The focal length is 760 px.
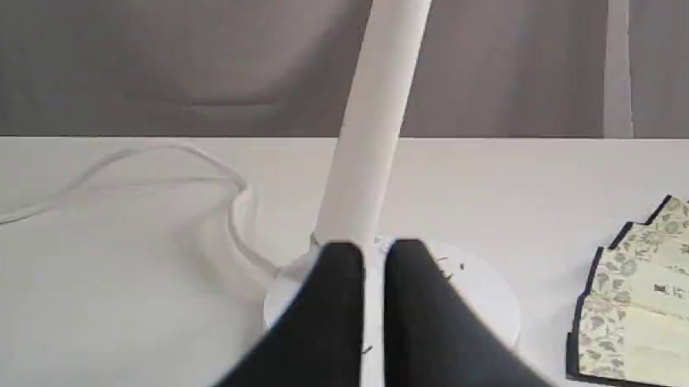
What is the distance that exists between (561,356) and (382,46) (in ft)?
0.68

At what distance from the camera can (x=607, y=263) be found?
0.51 m

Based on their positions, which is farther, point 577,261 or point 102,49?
point 102,49

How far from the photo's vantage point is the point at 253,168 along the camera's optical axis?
2.142 ft

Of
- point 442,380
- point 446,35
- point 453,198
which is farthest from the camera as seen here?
point 446,35

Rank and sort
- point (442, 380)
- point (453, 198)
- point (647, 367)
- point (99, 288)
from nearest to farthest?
point (442, 380) → point (647, 367) → point (99, 288) → point (453, 198)

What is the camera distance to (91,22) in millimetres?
1423

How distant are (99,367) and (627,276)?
32.4 centimetres

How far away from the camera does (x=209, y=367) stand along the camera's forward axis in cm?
43.9

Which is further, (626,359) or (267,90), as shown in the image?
(267,90)

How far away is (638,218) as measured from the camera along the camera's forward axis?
0.58m

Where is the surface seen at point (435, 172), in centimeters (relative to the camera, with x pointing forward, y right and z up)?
(64.5, 7.7, 1.8)

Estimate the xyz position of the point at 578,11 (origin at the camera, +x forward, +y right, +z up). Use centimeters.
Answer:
(135.0, 42.4, 32.8)

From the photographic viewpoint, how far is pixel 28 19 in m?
1.42

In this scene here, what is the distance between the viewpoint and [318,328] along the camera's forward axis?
89mm

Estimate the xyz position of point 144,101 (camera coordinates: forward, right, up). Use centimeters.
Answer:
(148.0, -38.7, 17.8)

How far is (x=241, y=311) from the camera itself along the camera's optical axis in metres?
0.48

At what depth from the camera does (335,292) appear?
0.324 feet

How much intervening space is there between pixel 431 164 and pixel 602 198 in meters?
0.14

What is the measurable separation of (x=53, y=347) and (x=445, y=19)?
1066 millimetres

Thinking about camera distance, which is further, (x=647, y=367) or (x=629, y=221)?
(x=629, y=221)

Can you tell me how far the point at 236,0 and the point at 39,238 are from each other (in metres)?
0.93

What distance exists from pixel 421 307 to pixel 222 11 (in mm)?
1379
